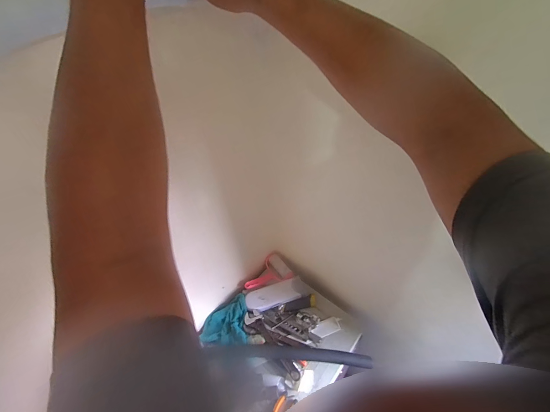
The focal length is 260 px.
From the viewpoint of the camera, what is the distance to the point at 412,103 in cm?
25.9

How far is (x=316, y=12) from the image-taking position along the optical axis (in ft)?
0.890

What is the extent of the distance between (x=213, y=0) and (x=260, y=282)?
0.809 metres

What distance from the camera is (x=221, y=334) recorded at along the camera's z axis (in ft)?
2.683

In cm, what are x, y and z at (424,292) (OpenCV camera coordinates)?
(41.9, 24.2, 72.6)

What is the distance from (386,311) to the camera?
0.821 metres

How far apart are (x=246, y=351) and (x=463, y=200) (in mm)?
714

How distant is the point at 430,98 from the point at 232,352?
762 mm

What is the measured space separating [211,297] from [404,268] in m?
0.613

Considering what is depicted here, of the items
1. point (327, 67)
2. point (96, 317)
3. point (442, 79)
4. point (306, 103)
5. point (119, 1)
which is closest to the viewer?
point (96, 317)

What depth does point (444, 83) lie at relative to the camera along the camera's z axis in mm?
242

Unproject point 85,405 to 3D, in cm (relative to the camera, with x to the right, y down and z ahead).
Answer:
(-11.8, 12.5, 16.2)

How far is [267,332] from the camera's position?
0.813m

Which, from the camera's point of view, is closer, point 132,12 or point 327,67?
point 132,12

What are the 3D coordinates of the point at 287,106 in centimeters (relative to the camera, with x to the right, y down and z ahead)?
(3.4, -26.2, 68.7)

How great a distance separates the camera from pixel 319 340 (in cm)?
79.6

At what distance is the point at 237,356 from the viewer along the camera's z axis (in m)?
0.730

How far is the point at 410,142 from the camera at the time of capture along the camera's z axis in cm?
28.3

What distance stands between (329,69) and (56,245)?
31.3cm

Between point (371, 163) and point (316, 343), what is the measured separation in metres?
0.561

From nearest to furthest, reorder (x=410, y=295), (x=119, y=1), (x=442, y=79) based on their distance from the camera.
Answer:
1. (x=119, y=1)
2. (x=442, y=79)
3. (x=410, y=295)

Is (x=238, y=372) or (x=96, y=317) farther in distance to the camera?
(x=238, y=372)

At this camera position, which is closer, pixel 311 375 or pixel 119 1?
pixel 119 1
